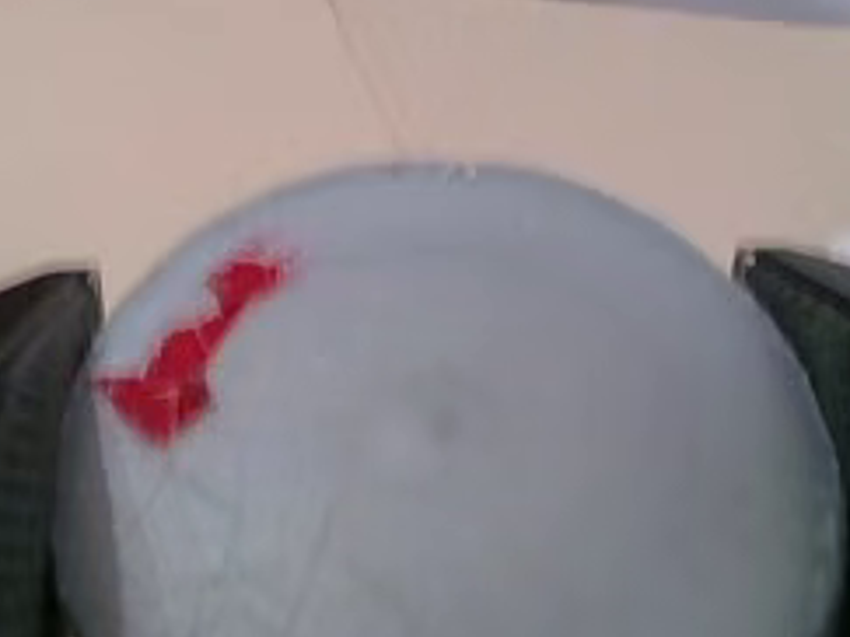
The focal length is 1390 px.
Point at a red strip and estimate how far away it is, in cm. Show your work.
Location: (162, 400)
Edges: (127, 418), (293, 267)
Size in the image = √((293 - 127)² + (418 - 267)²) = 224 px
Actual size ≈ 1.5 cm
Depth = focal length · actual size / size in the image = 1390 · 1.5 / 224 = 9.3 cm
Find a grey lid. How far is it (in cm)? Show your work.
Location: (449, 530)
Edges: (57, 540), (837, 540)
Size in the image = 837 - 57 = 780 px
Actual size ≈ 4.6 cm
Depth = focal length · actual size / size in the image = 1390 · 4.6 / 780 = 8.2 cm
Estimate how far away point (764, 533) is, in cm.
8.0
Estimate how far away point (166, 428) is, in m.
0.084
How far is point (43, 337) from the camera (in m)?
0.084
